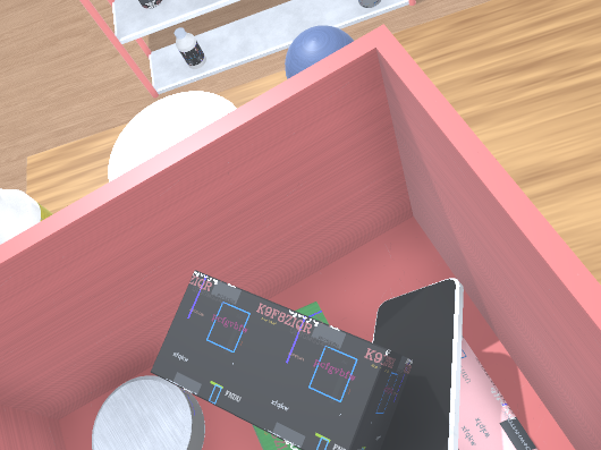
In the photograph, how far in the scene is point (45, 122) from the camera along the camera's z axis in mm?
1893

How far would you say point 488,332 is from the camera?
484 mm

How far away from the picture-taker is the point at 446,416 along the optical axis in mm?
356

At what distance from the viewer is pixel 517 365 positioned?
0.466 metres

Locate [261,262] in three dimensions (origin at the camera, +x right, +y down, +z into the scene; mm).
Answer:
(-30, 29, 489)

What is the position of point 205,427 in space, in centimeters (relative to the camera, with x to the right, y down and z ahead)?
(-7.7, 16.5, 51.0)

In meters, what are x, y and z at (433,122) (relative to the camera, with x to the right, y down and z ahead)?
(0.070, -0.053, 0.328)

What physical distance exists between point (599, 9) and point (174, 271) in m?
0.463

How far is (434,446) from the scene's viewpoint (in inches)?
13.72

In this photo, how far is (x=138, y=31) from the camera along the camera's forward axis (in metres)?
1.626

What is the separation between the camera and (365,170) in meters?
0.452

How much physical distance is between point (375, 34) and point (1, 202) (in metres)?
0.342

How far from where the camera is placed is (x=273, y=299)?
1.782 feet

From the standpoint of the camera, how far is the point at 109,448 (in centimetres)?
48.6

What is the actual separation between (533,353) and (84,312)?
0.984 ft
